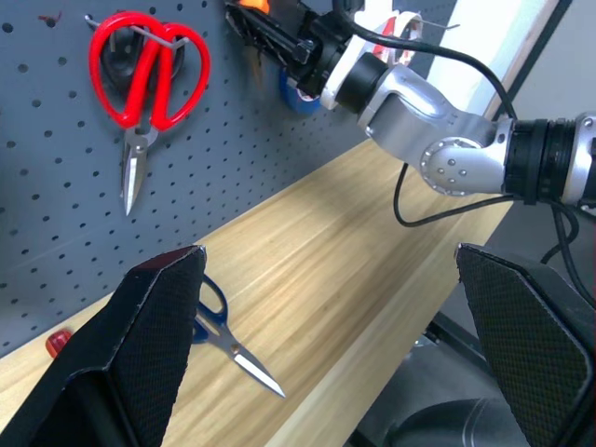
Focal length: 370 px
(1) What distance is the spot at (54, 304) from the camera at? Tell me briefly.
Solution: Depth: 36.5 centimetres.
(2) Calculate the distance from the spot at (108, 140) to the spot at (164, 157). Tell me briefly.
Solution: They're about 6.4 centimetres apart.
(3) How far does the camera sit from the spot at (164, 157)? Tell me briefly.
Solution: It's about 36.2 centimetres away.
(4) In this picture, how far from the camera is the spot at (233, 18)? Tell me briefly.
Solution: 31.2 centimetres.
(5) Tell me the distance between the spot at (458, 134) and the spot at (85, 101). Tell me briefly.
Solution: Just about 28.3 centimetres.
